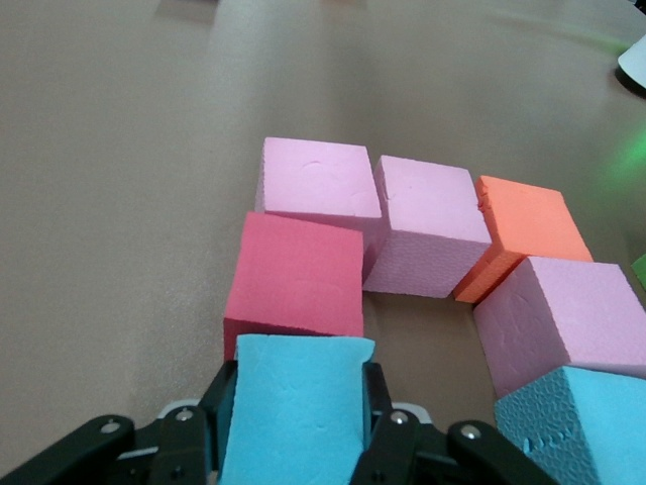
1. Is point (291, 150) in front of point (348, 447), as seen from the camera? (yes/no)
No.
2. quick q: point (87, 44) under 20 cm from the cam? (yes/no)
No.
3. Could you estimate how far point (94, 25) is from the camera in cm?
37 cm.
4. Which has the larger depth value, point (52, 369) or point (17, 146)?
Point (17, 146).
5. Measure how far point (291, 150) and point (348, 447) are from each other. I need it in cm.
16 cm.
